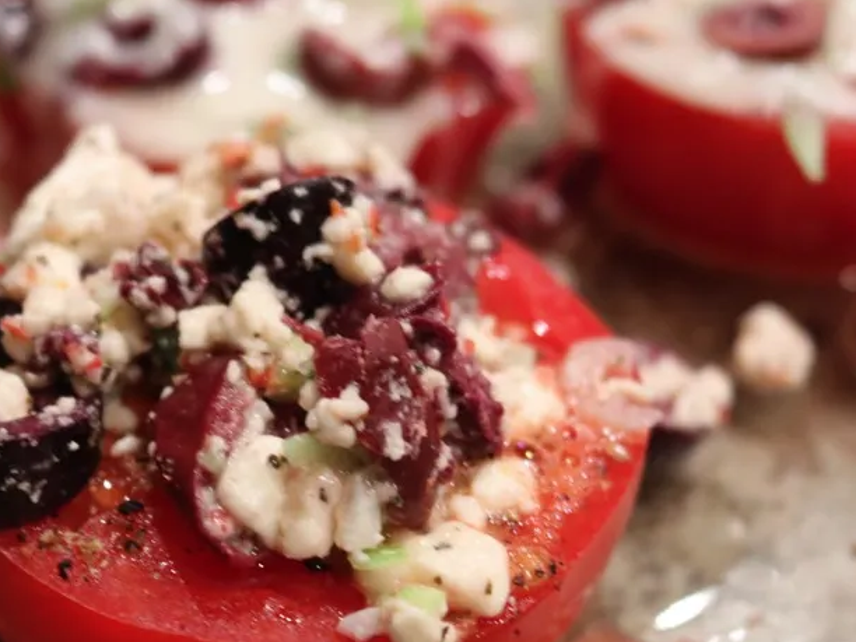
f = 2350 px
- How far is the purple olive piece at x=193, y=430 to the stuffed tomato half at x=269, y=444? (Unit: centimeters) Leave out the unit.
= 0.7
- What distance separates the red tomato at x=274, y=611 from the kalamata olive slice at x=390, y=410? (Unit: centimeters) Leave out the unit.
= 2.1
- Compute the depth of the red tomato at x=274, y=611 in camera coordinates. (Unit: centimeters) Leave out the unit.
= 20.6
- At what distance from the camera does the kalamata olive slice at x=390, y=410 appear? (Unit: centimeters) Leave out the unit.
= 20.3
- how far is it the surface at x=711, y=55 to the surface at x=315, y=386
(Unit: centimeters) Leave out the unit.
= 9.3
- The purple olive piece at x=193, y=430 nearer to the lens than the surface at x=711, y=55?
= yes
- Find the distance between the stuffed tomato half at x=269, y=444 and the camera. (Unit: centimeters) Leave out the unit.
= 20.6
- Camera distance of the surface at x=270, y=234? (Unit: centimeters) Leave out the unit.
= 21.5
